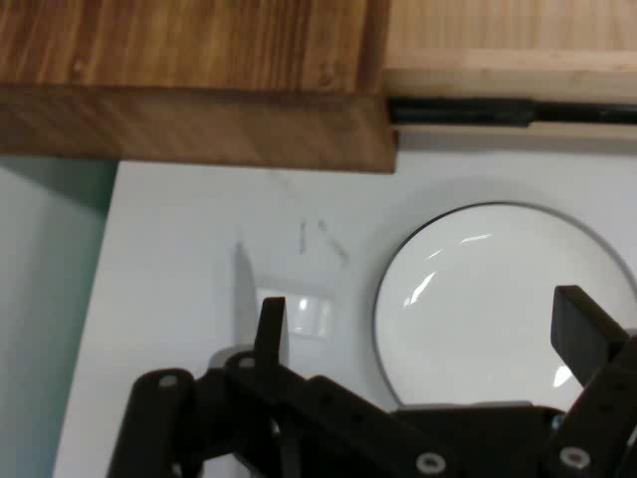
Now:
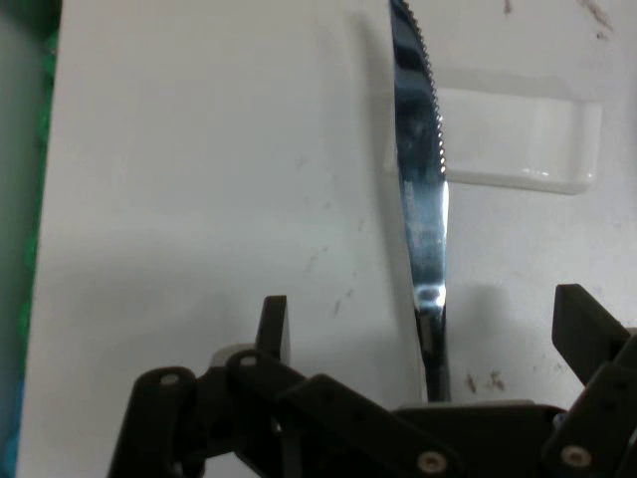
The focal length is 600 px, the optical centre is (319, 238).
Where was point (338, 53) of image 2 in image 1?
[223, 266]
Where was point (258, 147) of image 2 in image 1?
[181, 311]
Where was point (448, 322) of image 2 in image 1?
hidden
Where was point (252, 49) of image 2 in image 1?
[184, 262]
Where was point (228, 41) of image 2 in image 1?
[174, 258]
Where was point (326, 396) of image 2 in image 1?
on the gripper
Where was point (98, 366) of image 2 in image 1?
[93, 416]
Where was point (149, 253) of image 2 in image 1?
[124, 360]
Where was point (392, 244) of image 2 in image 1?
hidden
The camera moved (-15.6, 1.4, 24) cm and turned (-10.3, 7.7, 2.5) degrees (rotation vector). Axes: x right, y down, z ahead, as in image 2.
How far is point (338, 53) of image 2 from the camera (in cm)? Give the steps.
In image 1: (223, 266)
Lens distortion: small
Corrected for the turn = (223, 266) rotated by (10.3, -7.7, -2.5) degrees = (136, 163)
Shift in x = 136 − 338 = -202 px
Pixels from centre = 136 − 319 = -183 px
Depth = (focal length × move right − pixels from centre × move ahead) ÷ shift = (600 × (-15.6) − (-183) × 24) ÷ (-202) = (-9360 − (-4392)) ÷ (-202) = -4968 ÷ (-202) = 24.6 cm
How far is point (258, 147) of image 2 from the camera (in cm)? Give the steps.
In image 1: (181, 311)
Lens distortion: small
Corrected for the turn = (181, 311) rotated by (10.3, -7.7, -2.5) degrees = (95, 211)
Shift in x = 95 − 258 = -163 px
Pixels from centre = 95 − 319 = -224 px
Depth = (focal length × move right − pixels from centre × move ahead) ÷ shift = (600 × (-15.6) − (-224) × 24) ÷ (-163) = (-9360 − (-5376)) ÷ (-163) = -3984 ÷ (-163) = 24.4 cm
